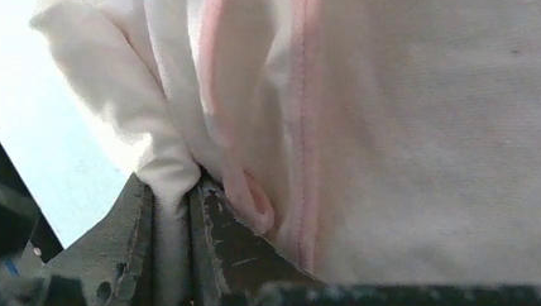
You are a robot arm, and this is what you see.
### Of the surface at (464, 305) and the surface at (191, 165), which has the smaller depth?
The surface at (464, 305).

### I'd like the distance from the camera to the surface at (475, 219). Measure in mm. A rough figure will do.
About 97 mm.

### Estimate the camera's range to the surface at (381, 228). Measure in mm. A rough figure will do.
About 106 mm.

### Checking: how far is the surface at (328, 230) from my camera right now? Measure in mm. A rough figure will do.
About 111 mm.

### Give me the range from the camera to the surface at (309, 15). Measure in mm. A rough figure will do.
About 89 mm.

